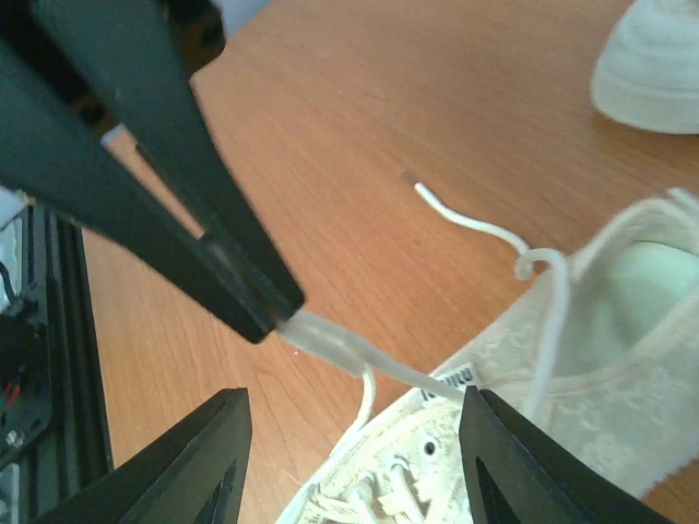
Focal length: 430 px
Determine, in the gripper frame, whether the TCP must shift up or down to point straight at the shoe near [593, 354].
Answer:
down
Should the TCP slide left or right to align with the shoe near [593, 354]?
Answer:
right
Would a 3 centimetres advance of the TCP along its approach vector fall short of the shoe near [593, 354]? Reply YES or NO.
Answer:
YES
